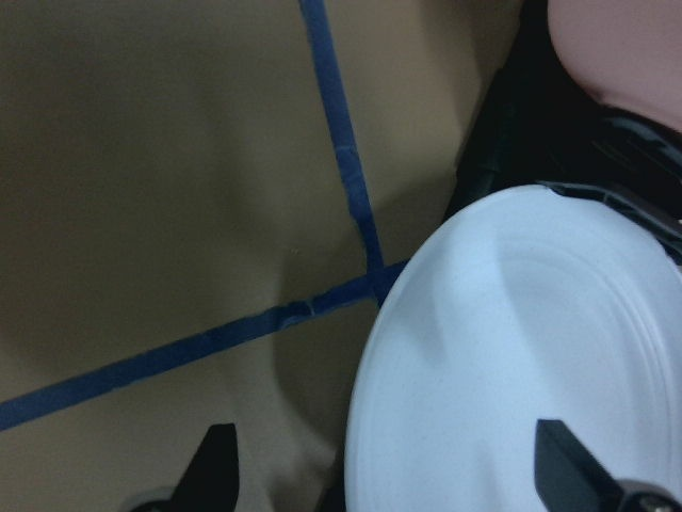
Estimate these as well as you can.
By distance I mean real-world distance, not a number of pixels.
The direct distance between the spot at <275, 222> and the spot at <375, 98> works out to 2.6 in.
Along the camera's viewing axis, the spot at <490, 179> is 8.1 in out.
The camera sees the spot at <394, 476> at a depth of 7.8 in.
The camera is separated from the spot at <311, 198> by 7.9 in.
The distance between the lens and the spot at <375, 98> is 8.0 in.
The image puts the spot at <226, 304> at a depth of 7.6 in.
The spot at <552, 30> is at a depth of 6.5 in.
